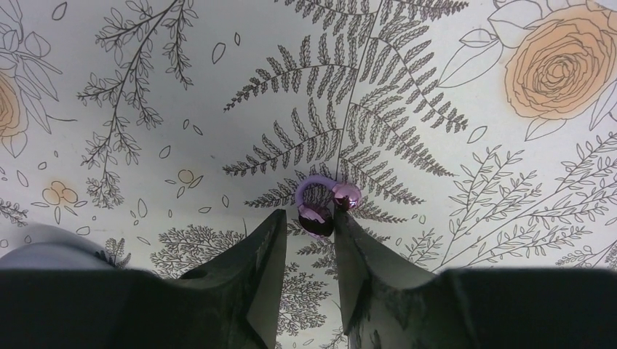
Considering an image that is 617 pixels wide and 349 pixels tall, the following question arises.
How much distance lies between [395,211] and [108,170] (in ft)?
0.448

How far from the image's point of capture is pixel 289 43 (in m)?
0.118

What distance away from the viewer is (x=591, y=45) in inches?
4.47

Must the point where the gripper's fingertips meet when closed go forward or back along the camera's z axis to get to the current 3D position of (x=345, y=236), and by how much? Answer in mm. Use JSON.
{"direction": "back", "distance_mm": 40}

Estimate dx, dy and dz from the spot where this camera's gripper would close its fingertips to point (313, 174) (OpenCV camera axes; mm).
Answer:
(2, -20, -7)

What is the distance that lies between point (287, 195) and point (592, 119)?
0.429ft

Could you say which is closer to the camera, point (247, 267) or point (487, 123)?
point (247, 267)

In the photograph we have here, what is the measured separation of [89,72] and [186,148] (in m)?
0.047

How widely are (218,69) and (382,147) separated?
7.4 cm

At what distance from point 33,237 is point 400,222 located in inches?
7.61

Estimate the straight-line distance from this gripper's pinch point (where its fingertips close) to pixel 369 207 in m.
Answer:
0.029

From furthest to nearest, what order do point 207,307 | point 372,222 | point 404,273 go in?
point 372,222 > point 404,273 > point 207,307

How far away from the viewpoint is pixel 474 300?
32 mm

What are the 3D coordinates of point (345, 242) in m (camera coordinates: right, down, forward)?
(0.012, 0.022, 0.107)

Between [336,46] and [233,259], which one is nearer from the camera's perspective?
[233,259]

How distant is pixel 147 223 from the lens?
0.524 ft

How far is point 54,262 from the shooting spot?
154mm

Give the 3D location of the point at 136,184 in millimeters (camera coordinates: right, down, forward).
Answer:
(-83, 3, 149)

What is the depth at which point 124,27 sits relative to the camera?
0.117 meters

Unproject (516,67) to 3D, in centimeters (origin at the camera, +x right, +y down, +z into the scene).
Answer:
(7.8, -4.2, 11.8)

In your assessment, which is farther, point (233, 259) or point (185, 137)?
point (185, 137)

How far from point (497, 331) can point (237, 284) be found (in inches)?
1.87

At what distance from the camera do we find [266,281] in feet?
0.283

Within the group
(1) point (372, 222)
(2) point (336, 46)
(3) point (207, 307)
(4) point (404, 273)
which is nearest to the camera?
(3) point (207, 307)

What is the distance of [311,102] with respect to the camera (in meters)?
0.127

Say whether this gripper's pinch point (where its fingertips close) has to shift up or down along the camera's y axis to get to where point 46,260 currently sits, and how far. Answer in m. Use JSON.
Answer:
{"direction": "down", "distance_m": 0.022}

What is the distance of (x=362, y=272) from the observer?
3.07 inches
